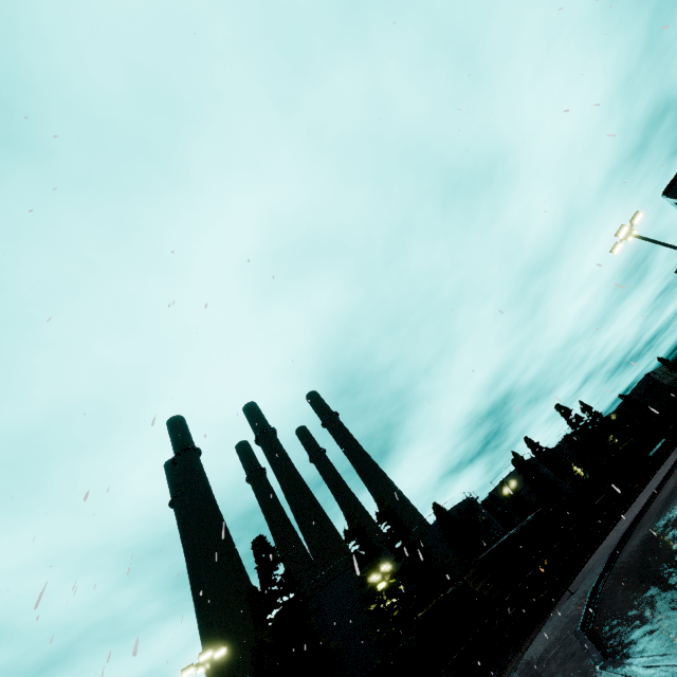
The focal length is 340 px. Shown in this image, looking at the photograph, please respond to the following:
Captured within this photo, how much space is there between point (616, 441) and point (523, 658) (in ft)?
237

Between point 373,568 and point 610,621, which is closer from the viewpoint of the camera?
point 610,621

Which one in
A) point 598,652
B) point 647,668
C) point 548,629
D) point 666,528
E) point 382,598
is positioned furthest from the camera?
point 382,598

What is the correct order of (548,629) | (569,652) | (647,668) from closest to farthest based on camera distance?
(647,668), (569,652), (548,629)

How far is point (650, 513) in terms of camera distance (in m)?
24.5

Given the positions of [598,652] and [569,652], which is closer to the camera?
[598,652]

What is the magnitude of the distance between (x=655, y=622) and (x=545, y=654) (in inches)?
339

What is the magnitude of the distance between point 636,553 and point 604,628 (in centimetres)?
835

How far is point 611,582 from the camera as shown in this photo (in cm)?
1788

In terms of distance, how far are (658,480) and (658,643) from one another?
1392 inches

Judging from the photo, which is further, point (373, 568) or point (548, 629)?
point (373, 568)

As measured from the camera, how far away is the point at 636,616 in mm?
11289

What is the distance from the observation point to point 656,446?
52.4 metres

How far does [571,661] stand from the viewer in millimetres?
11695

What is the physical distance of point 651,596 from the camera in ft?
38.2

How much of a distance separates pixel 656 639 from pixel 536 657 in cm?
1075

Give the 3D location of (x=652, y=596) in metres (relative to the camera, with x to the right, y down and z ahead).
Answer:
(10.73, 8.81, 11.58)

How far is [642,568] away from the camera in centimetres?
1524

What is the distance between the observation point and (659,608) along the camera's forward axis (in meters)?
10.2

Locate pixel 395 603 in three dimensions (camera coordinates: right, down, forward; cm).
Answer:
(520, 2434, 3109)

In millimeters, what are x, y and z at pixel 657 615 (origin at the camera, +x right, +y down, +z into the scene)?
(9422, 8172, 10000)

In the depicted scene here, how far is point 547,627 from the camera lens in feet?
66.1

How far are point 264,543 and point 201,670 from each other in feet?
49.3
